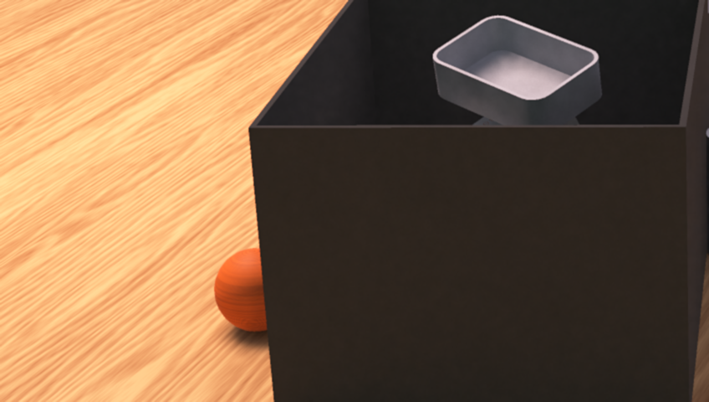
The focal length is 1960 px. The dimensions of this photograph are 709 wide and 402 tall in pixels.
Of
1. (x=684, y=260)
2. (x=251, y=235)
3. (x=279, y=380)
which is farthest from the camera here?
(x=251, y=235)

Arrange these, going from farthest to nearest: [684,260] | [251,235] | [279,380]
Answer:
1. [251,235]
2. [279,380]
3. [684,260]

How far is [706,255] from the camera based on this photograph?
165.6 cm

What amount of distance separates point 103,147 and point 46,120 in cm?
13.3

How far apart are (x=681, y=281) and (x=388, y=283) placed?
0.204 meters

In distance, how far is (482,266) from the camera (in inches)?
53.51

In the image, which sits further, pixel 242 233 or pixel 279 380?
pixel 242 233

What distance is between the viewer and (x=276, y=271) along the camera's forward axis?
139.3 centimetres

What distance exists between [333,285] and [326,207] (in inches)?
2.33

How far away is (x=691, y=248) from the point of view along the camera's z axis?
1.388m

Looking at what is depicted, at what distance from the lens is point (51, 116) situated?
2156 mm

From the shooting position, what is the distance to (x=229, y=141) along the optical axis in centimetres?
203.2

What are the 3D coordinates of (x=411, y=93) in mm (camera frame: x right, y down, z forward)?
(51, -96, 1746)

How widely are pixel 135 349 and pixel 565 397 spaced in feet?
1.209

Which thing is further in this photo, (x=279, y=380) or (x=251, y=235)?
(x=251, y=235)

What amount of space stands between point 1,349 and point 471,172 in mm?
457

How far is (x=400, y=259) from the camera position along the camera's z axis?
4.494ft

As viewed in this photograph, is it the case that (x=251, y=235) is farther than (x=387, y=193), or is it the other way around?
(x=251, y=235)

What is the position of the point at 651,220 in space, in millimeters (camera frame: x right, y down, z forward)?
(201, 13, 1322)

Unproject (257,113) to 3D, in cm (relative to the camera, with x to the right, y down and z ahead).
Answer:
(-10.5, -9.4, 211.4)

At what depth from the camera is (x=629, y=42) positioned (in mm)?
1688

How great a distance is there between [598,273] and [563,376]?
83 mm

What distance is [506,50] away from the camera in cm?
162.5
